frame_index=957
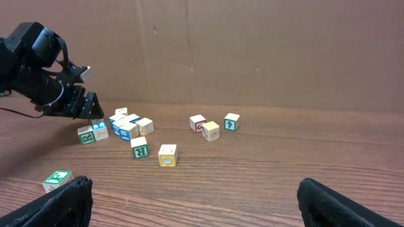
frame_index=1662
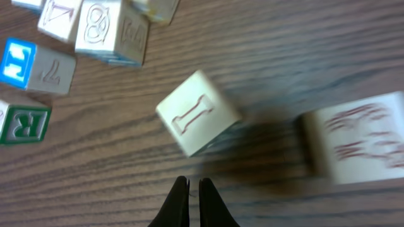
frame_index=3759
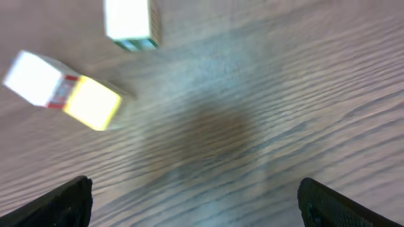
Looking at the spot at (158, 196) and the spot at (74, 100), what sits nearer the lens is the spot at (74, 100).
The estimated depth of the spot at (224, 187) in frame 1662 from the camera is 12.0 centimetres.
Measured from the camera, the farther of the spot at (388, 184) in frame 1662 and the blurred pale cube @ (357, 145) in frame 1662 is the spot at (388, 184) in frame 1662.
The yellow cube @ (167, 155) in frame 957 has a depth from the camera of 37.1 centimetres.
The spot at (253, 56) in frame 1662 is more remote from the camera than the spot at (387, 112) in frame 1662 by 4.5 centimetres.
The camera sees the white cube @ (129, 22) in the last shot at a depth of 13.9 centimetres.
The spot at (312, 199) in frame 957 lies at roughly 8.4 centimetres from the camera.
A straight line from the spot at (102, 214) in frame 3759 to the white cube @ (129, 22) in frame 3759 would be 15.8 centimetres long.
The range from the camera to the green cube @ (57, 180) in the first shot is 32.4 centimetres.
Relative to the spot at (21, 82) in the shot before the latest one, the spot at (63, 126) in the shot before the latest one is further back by 2.8 centimetres.
